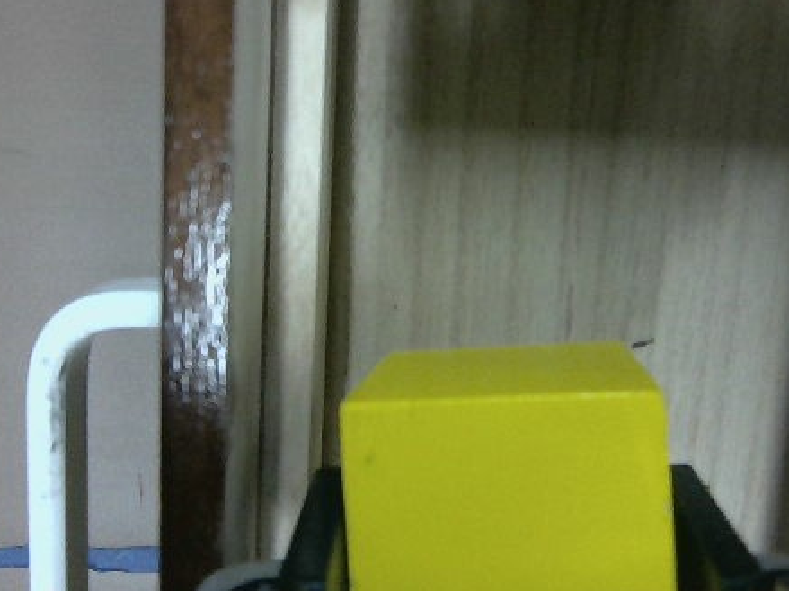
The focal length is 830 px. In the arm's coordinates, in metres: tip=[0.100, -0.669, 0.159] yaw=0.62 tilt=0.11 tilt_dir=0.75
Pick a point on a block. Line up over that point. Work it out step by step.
Block: at (511, 503)
Where the gripper would land: (502, 510)
Gap right in the picture ≈ -0.005 m
Gap up in the picture ≈ 0.017 m
Picture right, in the arm's axes = (cos(yaw), sin(yaw)) = (cos(0.62), sin(0.62)) = (0.814, 0.581)
Picture up, in the arm's axes = (-sin(yaw), cos(yaw)) = (-0.581, 0.814)
Move = gap right × picture right + gap up × picture up = -0.005 × (0.814, 0.581) + 0.017 × (-0.581, 0.814) = (-0.014, 0.011) m
Target = tip + move = (0.100, -0.669) + (-0.014, 0.011) = (0.086, -0.658) m
Distance to move = √((-0.014)² + 0.011²) = 0.018 m
Lined up before moving (within 0.02 m)? 0.018 < 0.02, so yes
